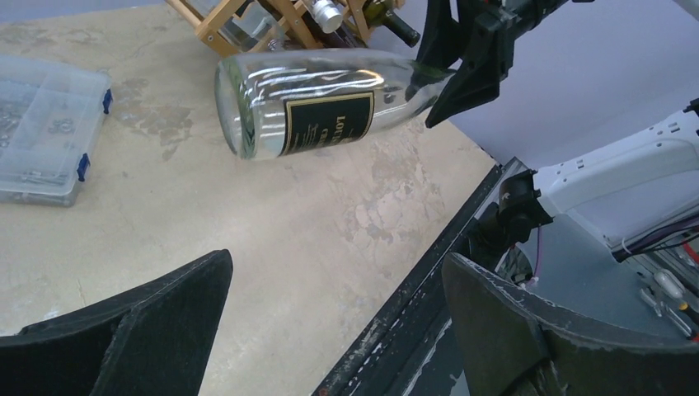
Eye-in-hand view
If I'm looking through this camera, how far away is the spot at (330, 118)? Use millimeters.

277mm

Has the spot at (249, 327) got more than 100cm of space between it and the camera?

No

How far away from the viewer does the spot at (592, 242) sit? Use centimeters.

77.1cm

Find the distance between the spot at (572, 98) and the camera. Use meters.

0.713m

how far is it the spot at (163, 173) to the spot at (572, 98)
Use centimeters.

76.0cm

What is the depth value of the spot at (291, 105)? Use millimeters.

255mm

